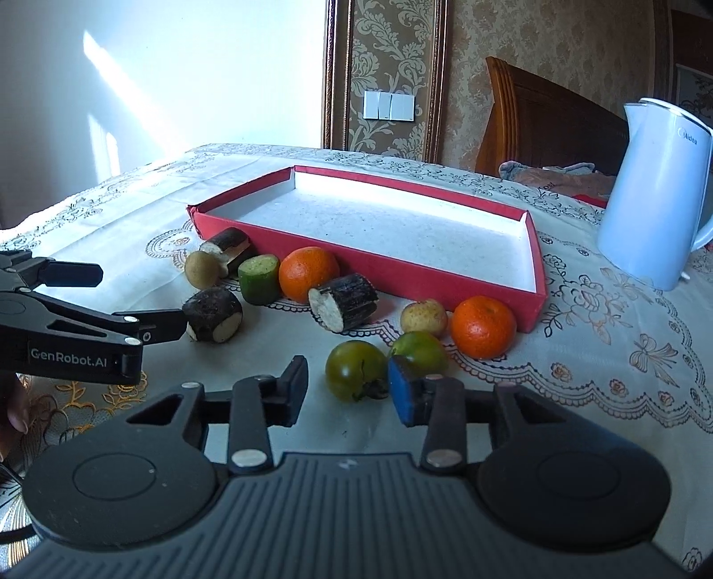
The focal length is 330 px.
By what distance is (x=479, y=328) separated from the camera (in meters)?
0.188

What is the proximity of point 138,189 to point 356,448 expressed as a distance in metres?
0.543

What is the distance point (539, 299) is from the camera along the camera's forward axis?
0.201 metres

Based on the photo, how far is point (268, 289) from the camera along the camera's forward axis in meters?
0.234

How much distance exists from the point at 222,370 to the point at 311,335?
0.209 ft

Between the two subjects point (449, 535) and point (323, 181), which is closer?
point (449, 535)

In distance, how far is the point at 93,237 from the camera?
1.070ft

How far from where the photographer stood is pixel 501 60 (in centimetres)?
97.4

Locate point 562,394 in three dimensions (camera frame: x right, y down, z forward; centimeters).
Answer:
(13.8, 7.2, 17.1)

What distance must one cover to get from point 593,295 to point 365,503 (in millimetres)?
322

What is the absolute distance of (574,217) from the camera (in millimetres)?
455

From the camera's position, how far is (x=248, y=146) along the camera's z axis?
748 millimetres

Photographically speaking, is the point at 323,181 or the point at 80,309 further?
the point at 323,181

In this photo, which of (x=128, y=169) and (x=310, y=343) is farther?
(x=128, y=169)

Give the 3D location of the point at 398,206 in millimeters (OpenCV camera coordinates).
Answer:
(64, -94, 403)

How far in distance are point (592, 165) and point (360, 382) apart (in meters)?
1.762

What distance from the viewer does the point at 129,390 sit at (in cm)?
15.9

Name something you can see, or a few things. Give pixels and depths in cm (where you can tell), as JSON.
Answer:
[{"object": "pale blue kettle", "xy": [659, 196]}, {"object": "red tray", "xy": [356, 256], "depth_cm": 24.0}]
